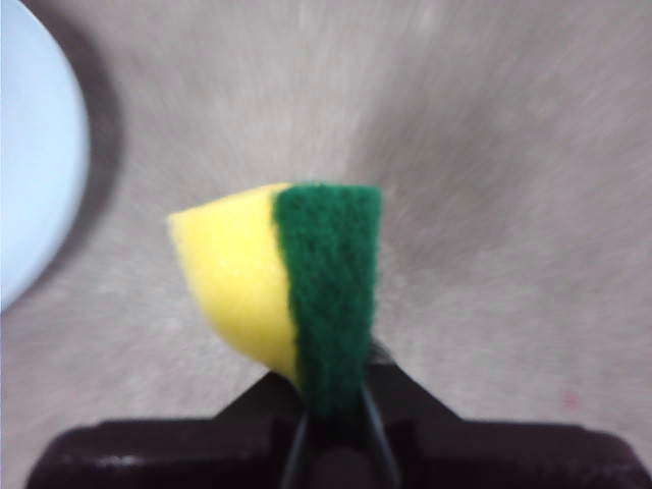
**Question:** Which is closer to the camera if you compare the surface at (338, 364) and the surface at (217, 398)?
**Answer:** surface at (338, 364)

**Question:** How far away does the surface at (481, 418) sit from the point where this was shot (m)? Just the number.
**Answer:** 0.263

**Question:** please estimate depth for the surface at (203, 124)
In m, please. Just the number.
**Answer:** 0.256

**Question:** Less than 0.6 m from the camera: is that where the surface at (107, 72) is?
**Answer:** Yes.

